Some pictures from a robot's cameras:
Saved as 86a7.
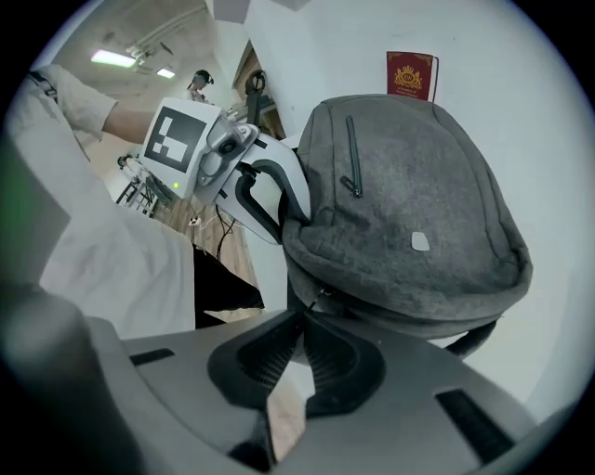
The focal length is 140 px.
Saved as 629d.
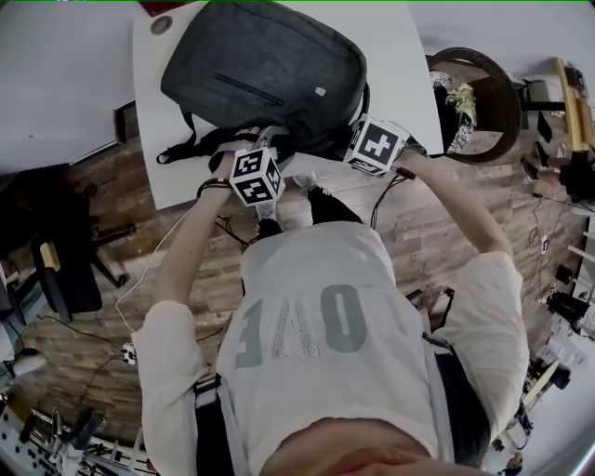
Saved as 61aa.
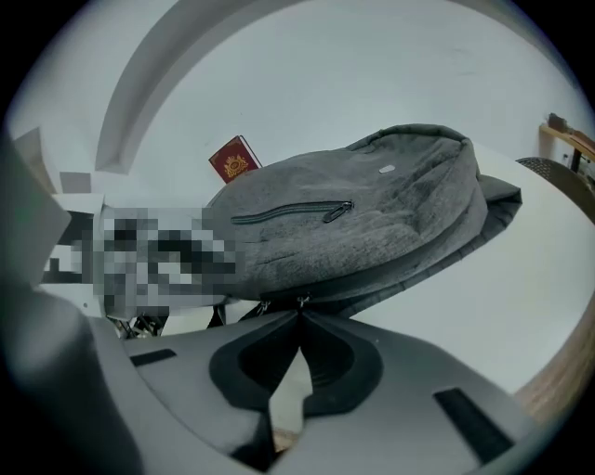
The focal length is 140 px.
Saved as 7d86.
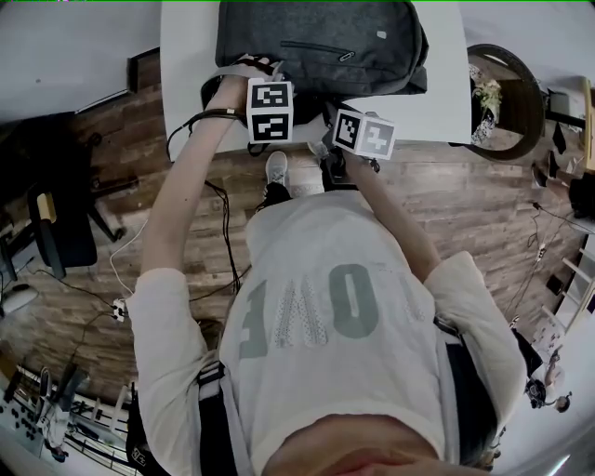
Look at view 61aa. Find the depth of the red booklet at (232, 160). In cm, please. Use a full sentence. Seen from the camera, the red booklet at (232, 160) lies at a depth of 43.8 cm.
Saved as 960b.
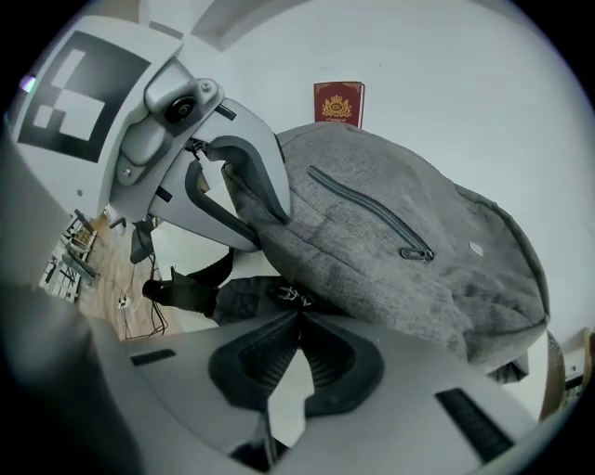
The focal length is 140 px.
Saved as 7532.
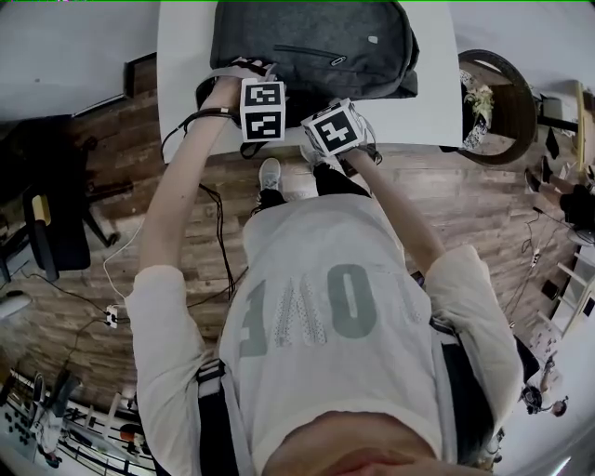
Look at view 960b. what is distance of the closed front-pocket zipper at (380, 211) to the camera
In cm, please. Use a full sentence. Seen from the camera, the closed front-pocket zipper at (380, 211) lies at a depth of 12.4 cm.
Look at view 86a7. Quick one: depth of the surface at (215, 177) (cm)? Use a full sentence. From the look of it, the surface at (215, 177) is 13.2 cm from the camera.
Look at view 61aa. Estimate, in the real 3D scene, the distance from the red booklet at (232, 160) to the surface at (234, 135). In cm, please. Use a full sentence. The segment joining the red booklet at (232, 160) and the surface at (234, 135) has a length of 9.5 cm.
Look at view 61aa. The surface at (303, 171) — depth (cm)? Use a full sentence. The distance from the camera to the surface at (303, 171) is 20.2 cm.
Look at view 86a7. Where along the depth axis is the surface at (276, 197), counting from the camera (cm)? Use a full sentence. The distance between the lens and the surface at (276, 197) is 24.9 cm.
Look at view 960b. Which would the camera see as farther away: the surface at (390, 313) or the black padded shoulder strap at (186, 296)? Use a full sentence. Between the surface at (390, 313) and the black padded shoulder strap at (186, 296), the one lying at greater depth is the black padded shoulder strap at (186, 296).
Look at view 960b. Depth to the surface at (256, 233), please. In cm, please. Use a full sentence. The distance between the lens and the surface at (256, 233) is 12.5 cm.
